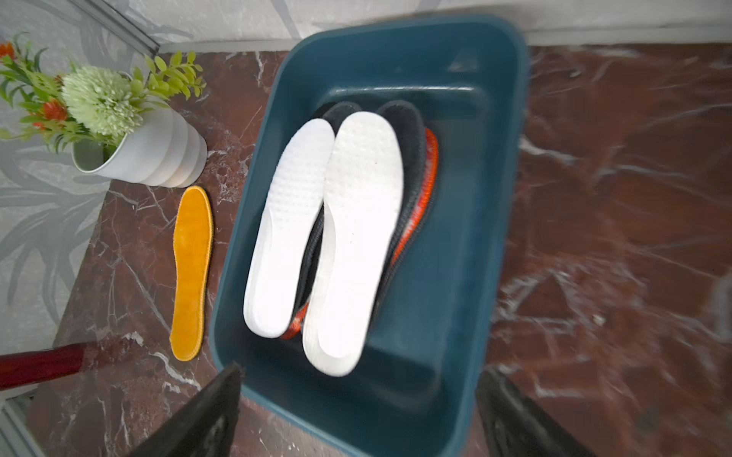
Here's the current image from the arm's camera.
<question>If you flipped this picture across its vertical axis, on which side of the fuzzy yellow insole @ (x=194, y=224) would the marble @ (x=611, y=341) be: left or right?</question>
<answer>left</answer>
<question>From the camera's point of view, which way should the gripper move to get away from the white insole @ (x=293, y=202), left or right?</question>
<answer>right</answer>
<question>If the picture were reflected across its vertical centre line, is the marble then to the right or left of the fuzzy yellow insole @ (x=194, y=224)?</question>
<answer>left</answer>
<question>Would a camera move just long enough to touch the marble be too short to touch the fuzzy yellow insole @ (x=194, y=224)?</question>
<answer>yes</answer>
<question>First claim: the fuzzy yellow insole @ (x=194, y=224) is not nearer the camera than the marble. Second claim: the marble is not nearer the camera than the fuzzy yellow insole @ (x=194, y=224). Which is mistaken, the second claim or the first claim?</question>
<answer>the second claim</answer>
